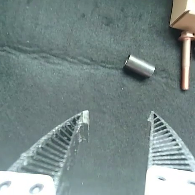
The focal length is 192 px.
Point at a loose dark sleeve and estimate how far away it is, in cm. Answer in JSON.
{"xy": [139, 65], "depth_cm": 22.1}
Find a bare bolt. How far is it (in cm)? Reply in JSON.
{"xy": [185, 58], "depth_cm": 24.0}
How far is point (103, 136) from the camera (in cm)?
21.9
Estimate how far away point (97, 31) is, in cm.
23.3
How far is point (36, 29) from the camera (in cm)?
22.1
